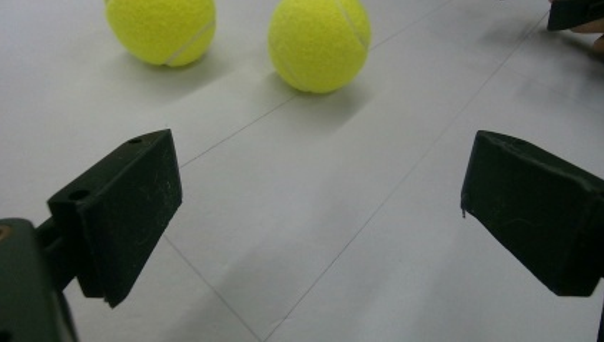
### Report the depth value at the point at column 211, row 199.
approx. 6 inches

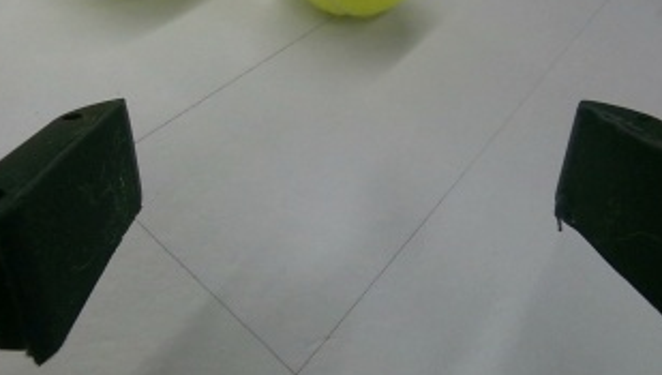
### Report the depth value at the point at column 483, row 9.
approx. 9 inches

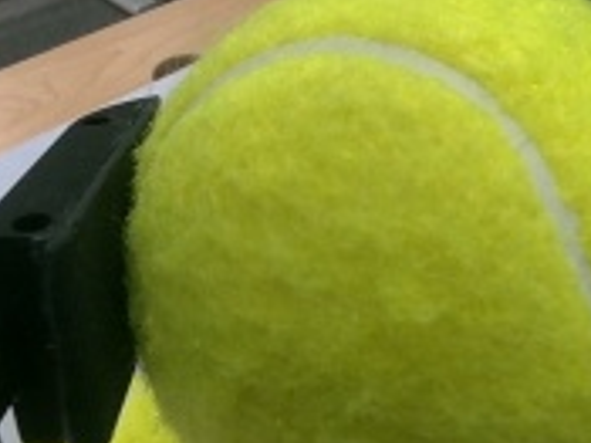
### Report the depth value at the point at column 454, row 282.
approx. 2 inches

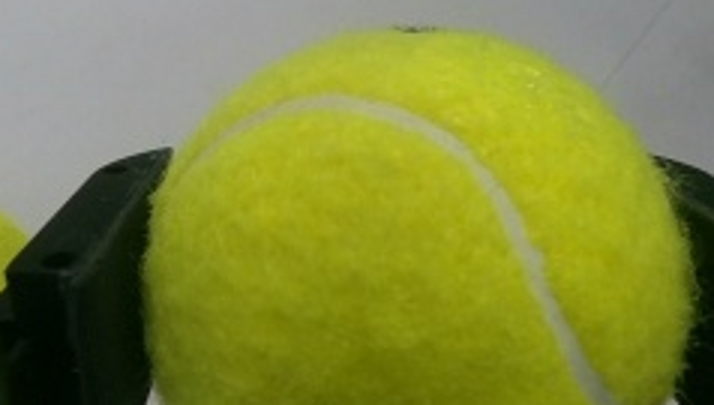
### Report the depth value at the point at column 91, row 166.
approx. 9 inches

